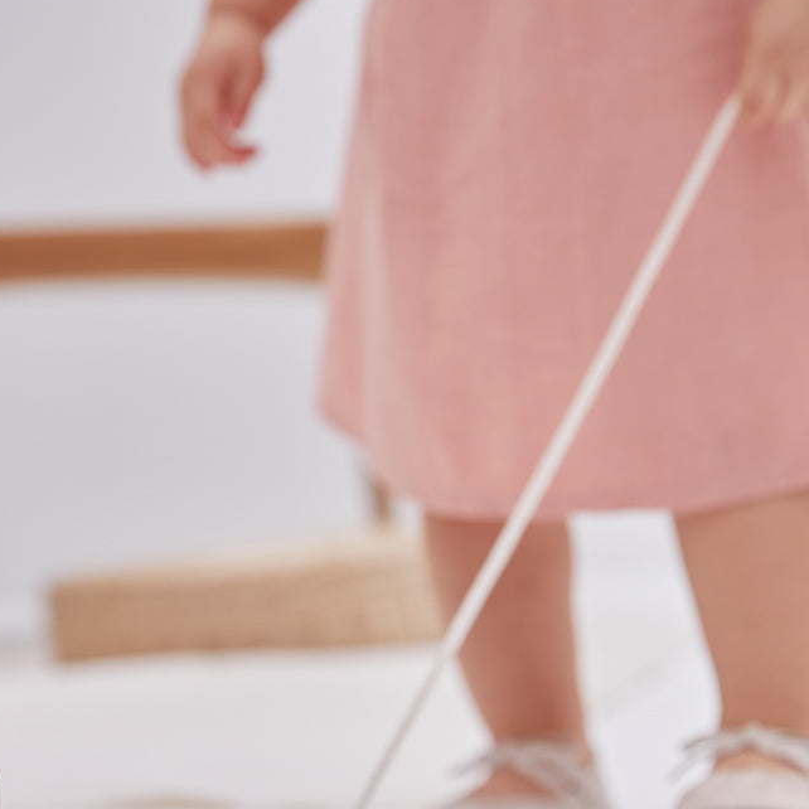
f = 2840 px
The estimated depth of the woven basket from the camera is 2.65 metres.
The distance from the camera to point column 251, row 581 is 2.64 metres.
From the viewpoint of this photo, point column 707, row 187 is 1.42 metres away.
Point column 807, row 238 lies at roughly 1.42 metres from the camera.
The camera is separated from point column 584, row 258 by 1.44 metres.
